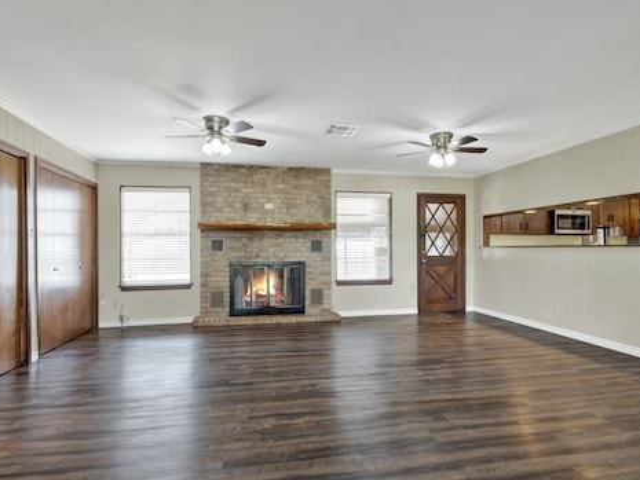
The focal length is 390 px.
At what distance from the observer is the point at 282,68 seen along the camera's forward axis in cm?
314

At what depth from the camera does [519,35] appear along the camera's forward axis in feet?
8.56

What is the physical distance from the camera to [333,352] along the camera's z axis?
15.4 ft

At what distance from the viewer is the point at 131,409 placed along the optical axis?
311 centimetres

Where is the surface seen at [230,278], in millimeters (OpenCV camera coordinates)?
(-1520, 663, 6762)

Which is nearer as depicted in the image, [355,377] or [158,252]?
[355,377]

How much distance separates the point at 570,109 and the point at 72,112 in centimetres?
519

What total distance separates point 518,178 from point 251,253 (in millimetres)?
4685

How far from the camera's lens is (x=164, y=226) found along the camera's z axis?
6.69 meters

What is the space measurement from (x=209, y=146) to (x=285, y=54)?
1820 millimetres

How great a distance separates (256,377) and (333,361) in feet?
3.09

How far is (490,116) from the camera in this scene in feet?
13.9

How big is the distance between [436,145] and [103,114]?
3.84m

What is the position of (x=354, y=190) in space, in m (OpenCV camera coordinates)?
(0.65, -0.92, 7.33)

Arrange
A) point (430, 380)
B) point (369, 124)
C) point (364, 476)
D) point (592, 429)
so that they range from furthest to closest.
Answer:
point (369, 124), point (430, 380), point (592, 429), point (364, 476)

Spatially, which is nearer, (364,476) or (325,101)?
(364,476)

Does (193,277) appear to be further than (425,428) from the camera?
Yes

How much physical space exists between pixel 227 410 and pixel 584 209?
20.7ft

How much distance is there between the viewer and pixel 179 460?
2.35m

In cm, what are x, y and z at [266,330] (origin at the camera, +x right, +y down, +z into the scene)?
(-81, 139, 602)

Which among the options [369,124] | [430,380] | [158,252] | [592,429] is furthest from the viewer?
[158,252]

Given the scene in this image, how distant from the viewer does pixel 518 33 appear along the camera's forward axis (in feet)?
8.51

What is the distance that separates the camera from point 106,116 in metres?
4.32
